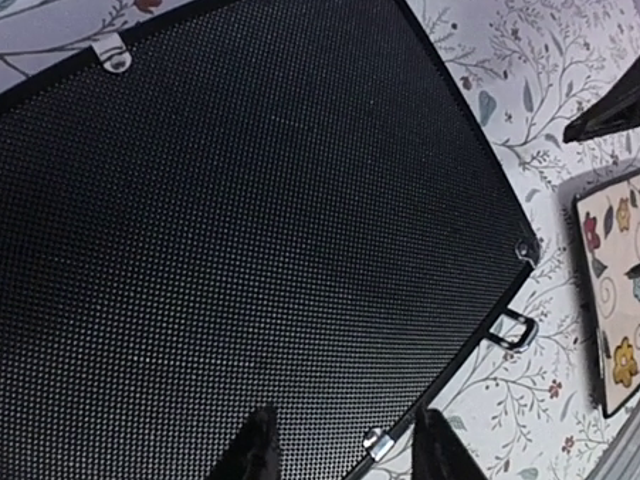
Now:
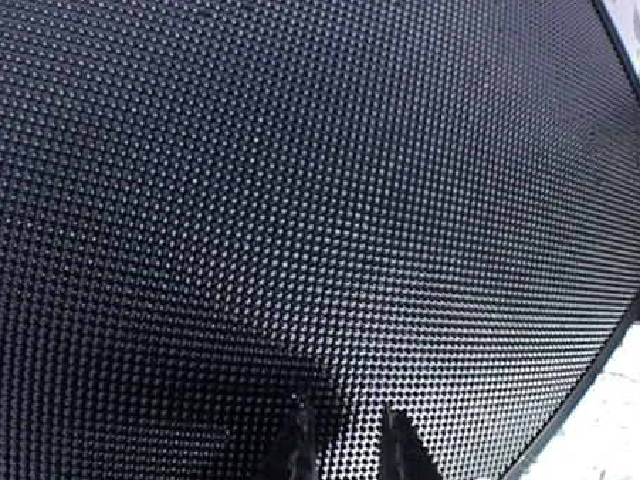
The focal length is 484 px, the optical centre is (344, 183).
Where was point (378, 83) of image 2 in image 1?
[292, 185]
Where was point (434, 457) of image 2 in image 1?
[336, 413]
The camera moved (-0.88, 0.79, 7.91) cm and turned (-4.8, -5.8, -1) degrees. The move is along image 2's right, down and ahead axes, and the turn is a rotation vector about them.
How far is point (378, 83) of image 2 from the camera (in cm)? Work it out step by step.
Match in image 1: (292, 185)
Lens distortion: small
Corrected for the turn = (292, 185) rotated by (4.8, 5.8, 1) degrees = (341, 144)
Disparity in y = 144 - 83 = 61 px
Pixels from centre = 144 - 183 = -39 px
Depth = (focal length * move down - pixels from centre * move ahead) / disparity = (484 * 0.79 - (-39) * 7.91) / 61 = (382.36 - (-308.49)) / 61 = 690.85 / 61 = 11.3 cm
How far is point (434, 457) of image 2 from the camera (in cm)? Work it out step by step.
Match in image 1: (336, 413)
Lens distortion: too large to triangulate
Estimated depth ≈ 10.7 cm
